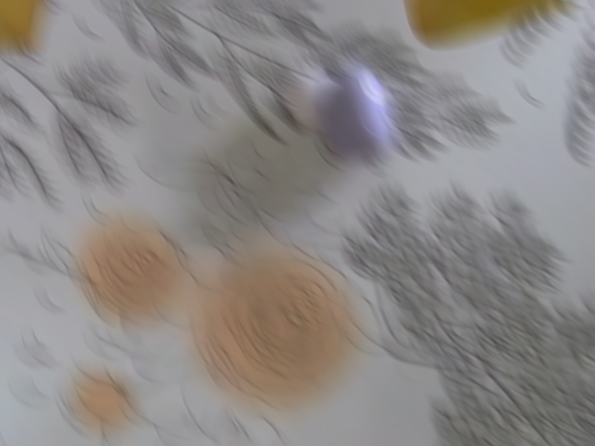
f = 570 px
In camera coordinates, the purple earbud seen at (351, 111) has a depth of 14 cm.
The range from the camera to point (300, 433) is 15 cm.
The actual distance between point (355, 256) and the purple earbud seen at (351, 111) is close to 4 cm.
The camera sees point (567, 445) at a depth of 14 cm.
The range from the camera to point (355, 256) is 15 cm.
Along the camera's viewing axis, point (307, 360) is 15 cm out.
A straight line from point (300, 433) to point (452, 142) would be 8 cm long.
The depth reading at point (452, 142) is 15 cm.
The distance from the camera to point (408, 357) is 15 cm.
